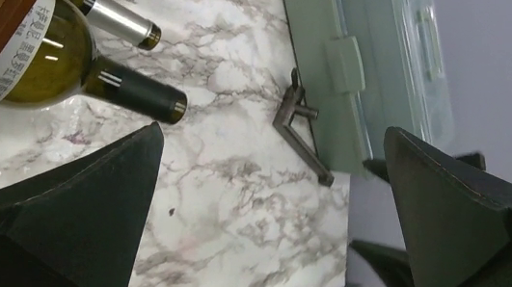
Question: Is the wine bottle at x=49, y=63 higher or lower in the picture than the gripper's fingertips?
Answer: higher

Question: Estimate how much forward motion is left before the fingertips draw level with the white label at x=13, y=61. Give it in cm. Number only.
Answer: 5.1

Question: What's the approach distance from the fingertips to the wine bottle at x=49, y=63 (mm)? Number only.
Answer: 63

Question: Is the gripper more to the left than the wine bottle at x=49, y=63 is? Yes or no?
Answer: no

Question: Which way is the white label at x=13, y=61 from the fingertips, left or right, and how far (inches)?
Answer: 5.2 left

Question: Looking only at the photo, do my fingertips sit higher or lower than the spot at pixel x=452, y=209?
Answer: higher

